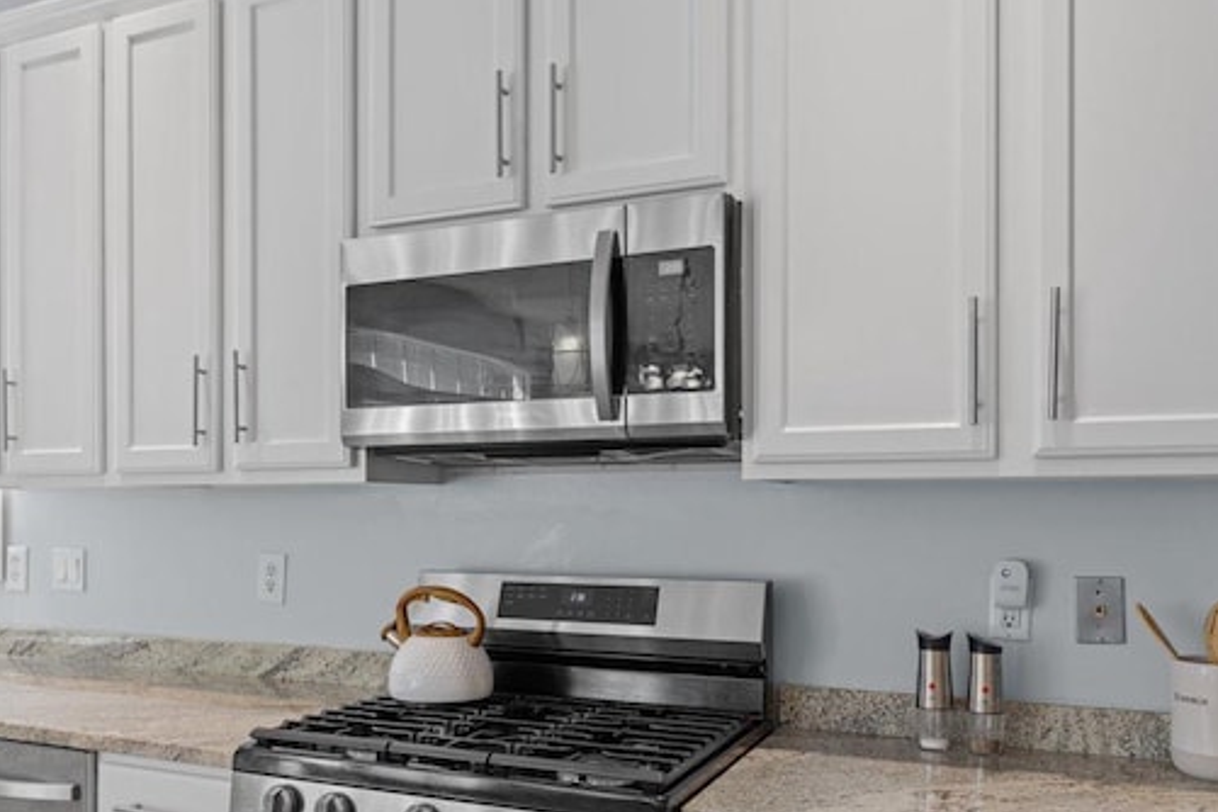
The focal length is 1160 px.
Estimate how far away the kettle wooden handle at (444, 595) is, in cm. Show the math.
Opposite edges: (384, 629), (486, 632)
Physical size ≈ 20.7 cm
Size in pixels = √((486 − 384)² + (632 − 629)²) = 102 px
Depth = focal length × physical size ÷ size in pixels = 1160 × 20.7 ÷ 102 = 235.4 cm
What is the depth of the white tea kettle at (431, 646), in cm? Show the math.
Opposite edges: (438, 584), (438, 704)
Physical size ≈ 23.0 cm
Size in pixels = 704 − 584 = 120 px
Depth = focal length × physical size ÷ size in pixels = 1160 × 23.0 ÷ 120 = 222.3 cm
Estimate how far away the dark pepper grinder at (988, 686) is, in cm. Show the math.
Opposite edges: (982, 636), (987, 754)
Physical size ≈ 19.8 cm
Size in pixels = √((987 − 982)² + (754 − 636)²) = 118 px
Depth = focal length × physical size ÷ size in pixels = 1160 × 19.8 ÷ 118 = 194.6 cm
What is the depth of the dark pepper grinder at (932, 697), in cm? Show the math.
Opposite edges: (934, 632), (934, 751)
Physical size ≈ 20.3 cm
Size in pixels = 751 − 632 = 119 px
Depth = focal length × physical size ÷ size in pixels = 1160 × 20.3 ÷ 119 = 197.9 cm
